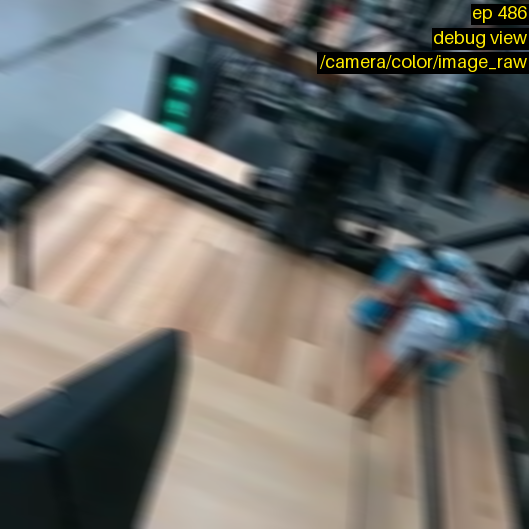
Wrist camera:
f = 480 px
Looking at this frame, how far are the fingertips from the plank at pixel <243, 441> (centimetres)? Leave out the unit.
40.2
